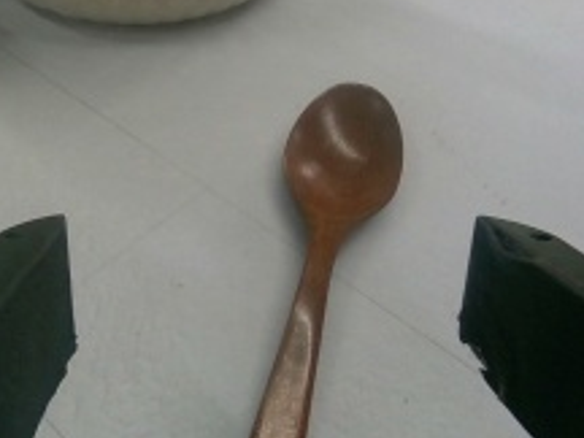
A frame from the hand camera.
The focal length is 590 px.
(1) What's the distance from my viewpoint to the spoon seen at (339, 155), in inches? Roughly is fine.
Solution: Approximately 8 in.
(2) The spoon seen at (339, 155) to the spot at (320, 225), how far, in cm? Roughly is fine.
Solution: The distance is about 3 cm.
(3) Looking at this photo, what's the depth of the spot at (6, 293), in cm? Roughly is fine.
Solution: Around 7 cm.
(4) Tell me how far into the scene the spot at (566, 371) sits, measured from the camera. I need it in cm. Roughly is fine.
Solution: I'd say 8 cm.
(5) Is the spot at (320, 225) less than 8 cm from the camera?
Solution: No
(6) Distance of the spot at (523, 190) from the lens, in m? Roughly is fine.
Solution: Looks like 0.23 m.
